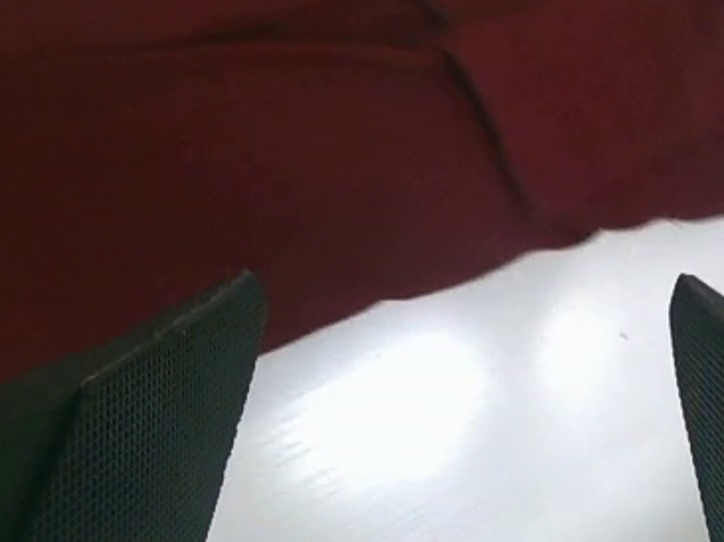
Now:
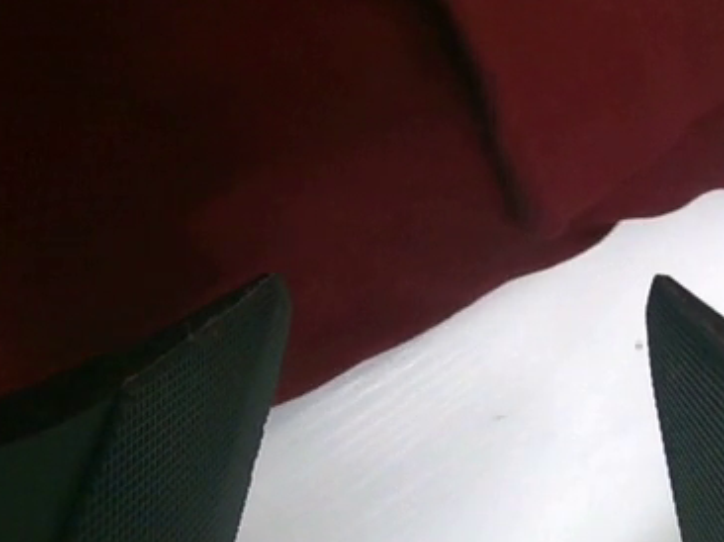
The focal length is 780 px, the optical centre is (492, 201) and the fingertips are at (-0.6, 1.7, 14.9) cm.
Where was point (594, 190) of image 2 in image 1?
[570, 207]
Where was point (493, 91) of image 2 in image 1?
[503, 142]
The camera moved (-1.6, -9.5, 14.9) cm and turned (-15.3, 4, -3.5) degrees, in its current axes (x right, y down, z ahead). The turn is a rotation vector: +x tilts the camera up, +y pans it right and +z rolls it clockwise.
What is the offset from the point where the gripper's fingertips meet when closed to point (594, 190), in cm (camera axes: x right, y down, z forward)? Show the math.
In image 1: (570, 207)
Lens distortion: small
Without the rotation = (570, 207) rotated by (15.3, -4, 3.5) degrees = (523, -2)
Shift in y = -2 - 190 = -192 px
Pixels from centre = -2 - 201 = -203 px
Depth = (focal length * move down - pixels from centre * move ahead) / shift = (780 * (-9.5) - (-203) * 14.9) / (-192) = (-7410 - (-3024.7)) / (-192) = -4385.3 / (-192) = 22.8 cm
Right of the camera = (x - centre x) * depth / focal length = (594 - 492) * 22.8 / 780 = 3.0 cm
Down from the camera = (y - centre y) * depth / focal length = (190 - 201) * 22.8 / 780 = -0.3 cm
Offset = (right, down, depth) - fingertips = (3.0, -0.3, 22.8) - (-0.6, 1.7, 14.9) = (3.6, -2.0, 7.9) cm
Between the fingers? no
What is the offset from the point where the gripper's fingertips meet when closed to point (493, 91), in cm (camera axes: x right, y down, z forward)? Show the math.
In image 1: (503, 142)
Lens distortion: small
Without the rotation = (503, 142) rotated by (15.3, -4, 3.5) degrees = (458, -78)
Shift in y = -78 - 91 = -169 px
Pixels from centre = -78 - 201 = -279 px
Depth = (focal length * move down - pixels from centre * move ahead) / shift = (780 * (-9.5) - (-279) * 14.9) / (-169) = (-7410 - (-4157.1)) / (-169) = -3252.9 / (-169) = 19.2 cm
Right of the camera = (x - centre x) * depth / focal length = (493 - 492) * 19.2 / 780 = 0.0 cm
Down from the camera = (y - centre y) * depth / focal length = (91 - 201) * 19.2 / 780 = -2.7 cm
Offset = (right, down, depth) - fingertips = (0.0, -2.7, 19.2) - (-0.6, 1.7, 14.9) = (0.6, -4.4, 4.3) cm
Between the fingers? no
